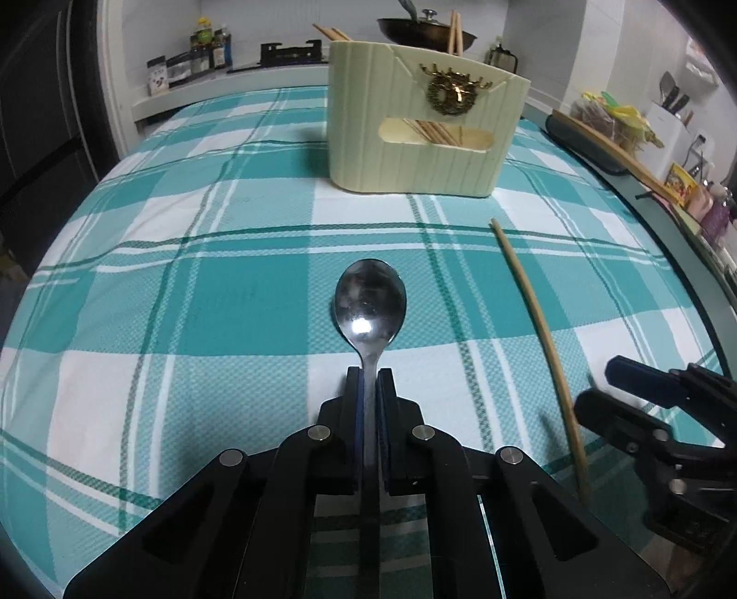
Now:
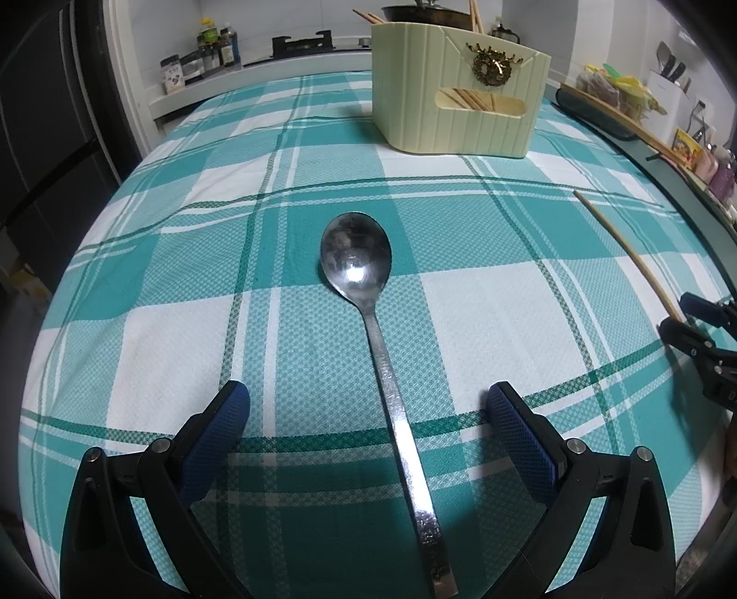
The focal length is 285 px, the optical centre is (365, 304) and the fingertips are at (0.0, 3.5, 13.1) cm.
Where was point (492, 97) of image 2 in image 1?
[459, 126]
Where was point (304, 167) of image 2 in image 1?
[234, 206]
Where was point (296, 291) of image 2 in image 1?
[188, 361]
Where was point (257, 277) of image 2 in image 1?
[158, 339]
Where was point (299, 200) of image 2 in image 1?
[215, 250]
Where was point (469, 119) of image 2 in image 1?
[421, 154]
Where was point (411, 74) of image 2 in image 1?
[353, 102]
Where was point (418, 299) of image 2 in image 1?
[299, 387]
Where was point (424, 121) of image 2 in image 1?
[366, 156]
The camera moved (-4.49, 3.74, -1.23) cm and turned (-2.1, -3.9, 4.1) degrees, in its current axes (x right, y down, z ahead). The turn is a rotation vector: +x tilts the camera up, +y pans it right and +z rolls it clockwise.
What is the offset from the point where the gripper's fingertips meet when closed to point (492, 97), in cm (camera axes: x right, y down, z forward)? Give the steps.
In image 1: (459, 126)
Lens distortion: too large to triangulate
Depth by eye ≈ 18.3 cm
Right of the camera ≈ 11.2 cm
Down from the camera ≈ -18.3 cm
From the fingertips = (right, down, depth) - fingertips = (11.2, -18.3, 18.3) - (0.0, 3.5, 13.1) = (11.2, -21.8, 5.2) cm
Is that point where the fingertips would close? no
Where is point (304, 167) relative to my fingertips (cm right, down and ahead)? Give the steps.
In image 1: (234, 206)
Lens distortion: too large to triangulate
Depth by eye ≈ 21.6 cm
Right of the camera ≈ -5.2 cm
Down from the camera ≈ -11.6 cm
From the fingertips = (right, down, depth) - fingertips = (-5.2, -11.6, 21.6) - (0.0, 3.5, 13.1) = (-5.2, -15.1, 8.5) cm
Is that point where the fingertips would close? no
